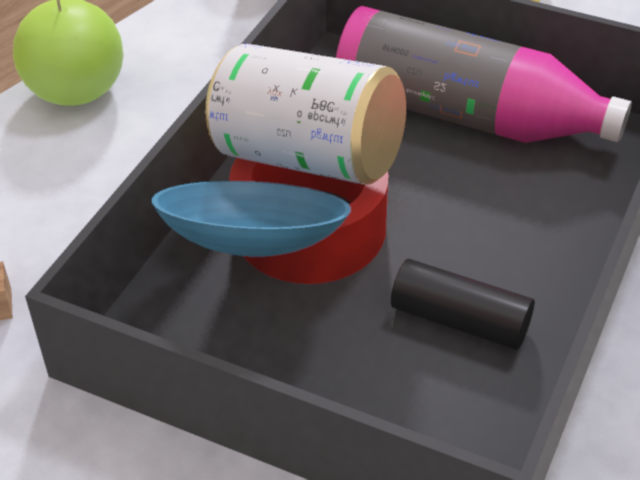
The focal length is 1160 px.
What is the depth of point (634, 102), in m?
0.88
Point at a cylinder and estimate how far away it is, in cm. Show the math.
Location: (462, 303)
Edges: (395, 281), (528, 325)
Size in pixels = sqrt((528 - 395)**2 + (325 - 281)**2) = 140 px
True size ~ 8.6 cm
Depth = focal length * true size / size in pixels = 1160 * 8.6 / 140 = 71.3 cm
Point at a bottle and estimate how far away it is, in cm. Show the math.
Location: (481, 80)
Edges: (339, 46), (626, 121)
Size in pixels = sqrt((626 - 339)**2 + (121 - 46)**2) = 297 px
True size ~ 21.3 cm
Depth = focal length * true size / size in pixels = 1160 * 21.3 / 297 = 83.2 cm
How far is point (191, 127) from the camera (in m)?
0.78
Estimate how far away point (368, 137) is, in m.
0.70
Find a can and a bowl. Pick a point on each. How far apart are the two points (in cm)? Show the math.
Can: at (307, 112), depth ~ 70.3 cm
Bowl: at (250, 212), depth ~ 74.1 cm
Difference across the image ~ 7.0 cm
Depth difference = 74.1 - 70.3 = 3.8 cm
Total distance = sqrt(difference across the image**2 + depth difference**2) = sqrt(7.0**2 + 3.8**2) = 8.0 cm
